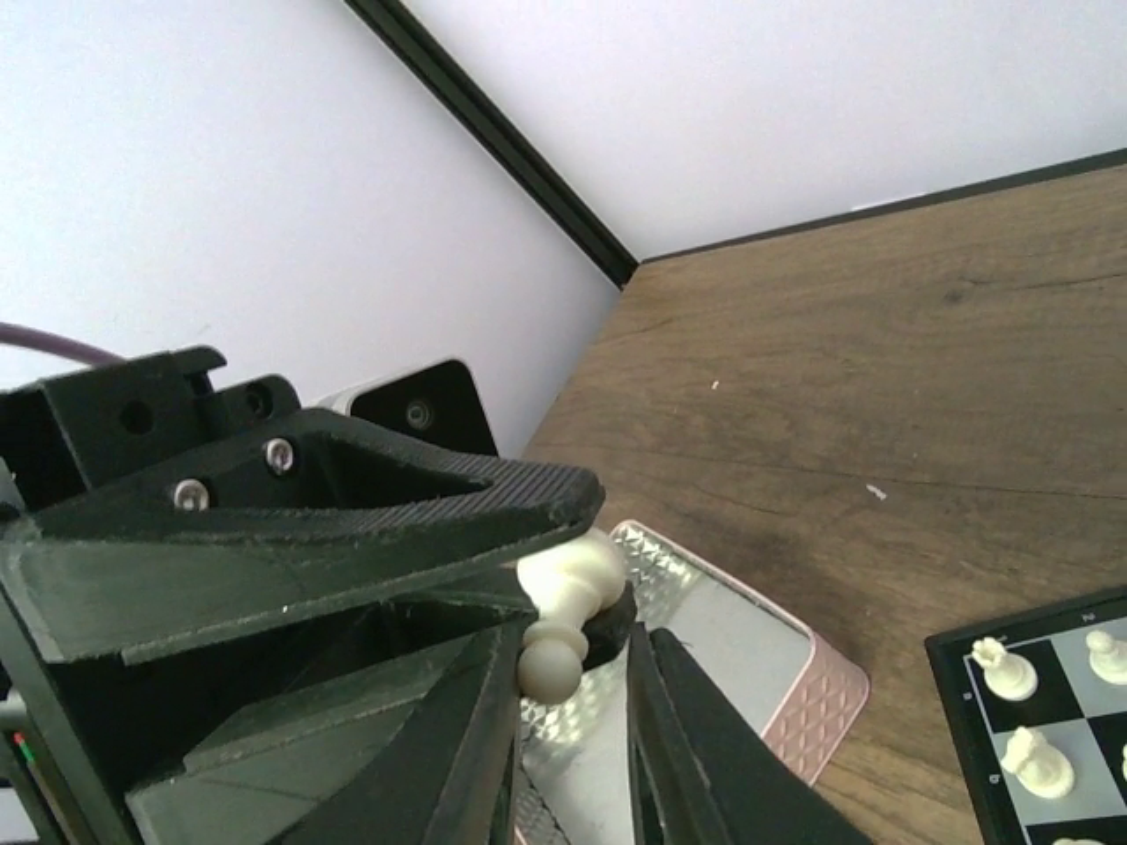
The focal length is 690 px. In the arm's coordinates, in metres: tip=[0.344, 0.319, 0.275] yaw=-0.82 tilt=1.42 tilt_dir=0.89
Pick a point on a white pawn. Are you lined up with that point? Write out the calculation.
White pawn: at (573, 580)
Going straight down, the gripper lands at: (571, 670)
Offset right in the picture ≈ 0.007 m
Offset up in the picture ≈ 0.009 m
Picture right, in the arm's axes = (cos(yaw), sin(yaw)) = (cos(-0.82), sin(-0.82)) = (0.682, -0.731)
Picture up, in the arm's axes = (-sin(yaw), cos(yaw)) = (0.731, 0.682)
Move = offset right × picture right + offset up × picture up = 0.007 × (0.682, -0.731) + 0.009 × (0.731, 0.682) = (0.011, 0.001) m
New position = tip + move = (0.344, 0.319) + (0.011, 0.001) = (0.355, 0.320) m
Distance to move = √(0.011² + 0.001²) = 0.011 m
Lined up (within 0.02 m)? 0.011 < 0.02, so yes
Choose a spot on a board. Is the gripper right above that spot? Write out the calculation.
Board: at (1075, 708)
Going straight down, the gripper lands at: (571, 670)
Offset right in the picture ≈ 0.040 m
Offset up in the picture ≈ 0.086 m, after correcting for the viewing angle (in raw pixels, the point is below the landing spot)
Picture right, in the arm's axes = (cos(yaw), sin(yaw)) = (cos(-0.82), sin(-0.82)) = (0.682, -0.731)
Picture up, in the arm's axes = (-sin(yaw), cos(yaw)) = (0.731, 0.682)
Move = offset right × picture right + offset up × picture up = 0.040 × (0.682, -0.731) + 0.086 × (0.731, 0.682) = (0.090, 0.029) m
New position = tip + move = (0.344, 0.319) + (0.090, 0.029) = (0.434, 0.348) m
Distance to move = √(0.090² + 0.029²) = 0.095 m
Lined up (within 0.02 m)? 0.095 ≥ 0.02, so no
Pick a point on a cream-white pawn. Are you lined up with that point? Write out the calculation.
Cream-white pawn: at (1043, 770)
Going straight down, the gripper lands at: (571, 670)
Offset right in the picture ≈ 0.022 m
Offset up in the picture ≈ 0.063 m, after correcting for the viewing angle (in raw pixels, the point is below the landing spot)
Picture right, in the arm's axes = (cos(yaw), sin(yaw)) = (cos(-0.82), sin(-0.82)) = (0.682, -0.731)
Picture up, in the arm's axes = (-sin(yaw), cos(yaw)) = (0.731, 0.682)
Move = offset right × picture right + offset up × picture up = 0.022 × (0.682, -0.731) + 0.063 × (0.731, 0.682) = (0.061, 0.027) m
New position = tip + move = (0.344, 0.319) + (0.061, 0.027) = (0.405, 0.346) m
Distance to move = √(0.061² + 0.027²) = 0.067 m
Lined up (within 0.02 m)? 0.067 ≥ 0.02, so no
